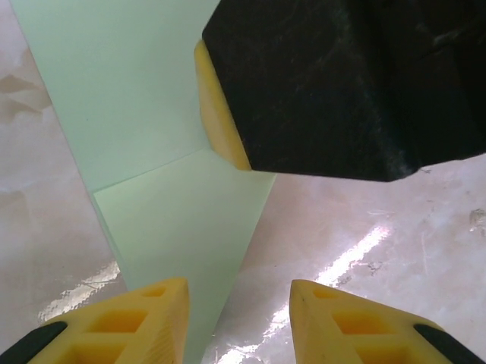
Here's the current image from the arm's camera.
**Question:** How far must the fingertips go to be at the green paper sheet at (181,219) in meters? Leave out the unit.
**Answer:** 0.046

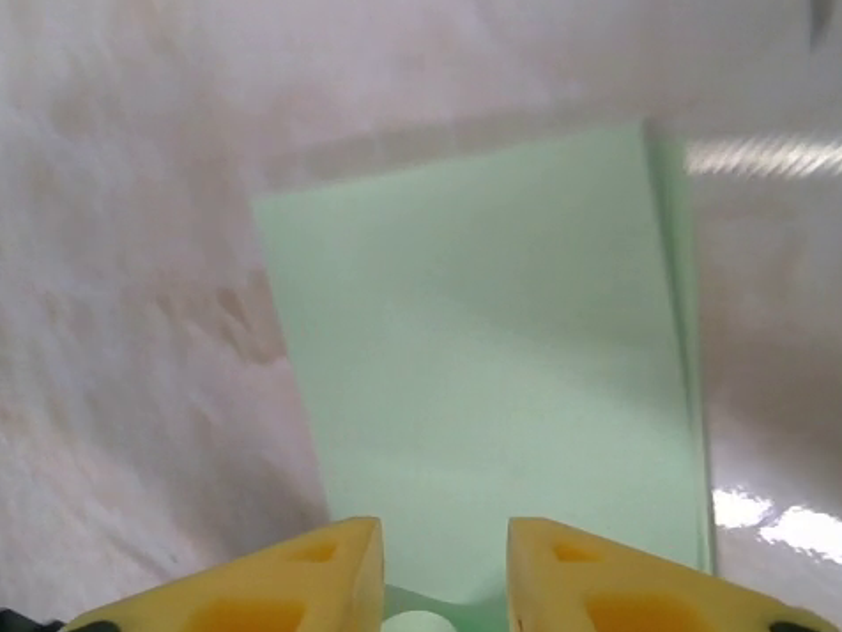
**Question:** How far must the fingertips go to be at the green sheet at (487,310) in meters? Leave out the unit.
**Answer:** 0.050

